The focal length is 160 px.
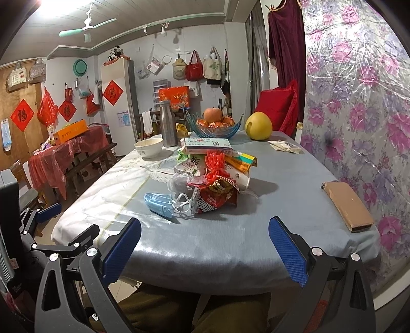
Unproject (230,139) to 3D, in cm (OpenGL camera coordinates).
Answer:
(11.3, 16.5, -72.3)

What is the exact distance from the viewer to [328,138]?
53.4cm

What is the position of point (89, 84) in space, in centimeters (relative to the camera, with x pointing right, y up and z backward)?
(-230.0, 178.4, -207.9)

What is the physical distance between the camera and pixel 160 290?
25.7cm

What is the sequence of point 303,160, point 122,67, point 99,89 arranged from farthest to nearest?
point 99,89, point 122,67, point 303,160

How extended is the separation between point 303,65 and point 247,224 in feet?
2.796

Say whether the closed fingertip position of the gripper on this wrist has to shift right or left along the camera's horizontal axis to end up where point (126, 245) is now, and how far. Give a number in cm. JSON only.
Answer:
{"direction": "left", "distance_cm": 5.2}

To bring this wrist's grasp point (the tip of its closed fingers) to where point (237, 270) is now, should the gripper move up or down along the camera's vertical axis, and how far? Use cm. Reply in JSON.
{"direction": "down", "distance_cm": 10.9}

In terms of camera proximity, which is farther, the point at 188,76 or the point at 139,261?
the point at 188,76

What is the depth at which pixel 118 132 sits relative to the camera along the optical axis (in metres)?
2.430

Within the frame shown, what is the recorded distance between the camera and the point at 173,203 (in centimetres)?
31.1

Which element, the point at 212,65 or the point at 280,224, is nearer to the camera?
the point at 280,224

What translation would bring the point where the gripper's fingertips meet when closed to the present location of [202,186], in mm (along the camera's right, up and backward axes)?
(-8, 13, -168)

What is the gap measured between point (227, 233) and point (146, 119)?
2314 mm

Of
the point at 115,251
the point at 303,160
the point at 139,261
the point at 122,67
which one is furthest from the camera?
the point at 122,67

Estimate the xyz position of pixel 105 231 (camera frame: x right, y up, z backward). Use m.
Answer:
(-0.209, -0.119, -0.264)

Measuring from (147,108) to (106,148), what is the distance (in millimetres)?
1167

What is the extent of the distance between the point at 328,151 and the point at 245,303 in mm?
673

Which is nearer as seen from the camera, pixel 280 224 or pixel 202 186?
pixel 280 224

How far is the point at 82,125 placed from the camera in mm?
1302

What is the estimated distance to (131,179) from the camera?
17.83 inches

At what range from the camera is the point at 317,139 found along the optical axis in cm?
61.7

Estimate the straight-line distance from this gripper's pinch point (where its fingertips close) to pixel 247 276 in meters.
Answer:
0.154

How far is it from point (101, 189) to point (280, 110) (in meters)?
1.089

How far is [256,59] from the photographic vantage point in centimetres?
185.9

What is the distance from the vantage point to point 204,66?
2.064m

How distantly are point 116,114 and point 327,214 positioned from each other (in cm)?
291.5
